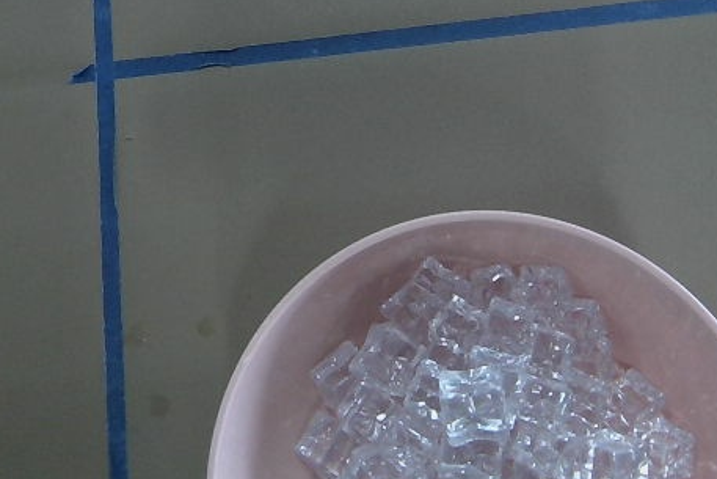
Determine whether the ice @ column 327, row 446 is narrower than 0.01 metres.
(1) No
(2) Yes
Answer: 1
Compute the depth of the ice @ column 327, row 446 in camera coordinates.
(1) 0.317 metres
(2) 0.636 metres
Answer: 1
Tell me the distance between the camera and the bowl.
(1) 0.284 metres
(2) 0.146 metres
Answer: 1
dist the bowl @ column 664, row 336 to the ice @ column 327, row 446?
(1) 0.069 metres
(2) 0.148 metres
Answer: 2
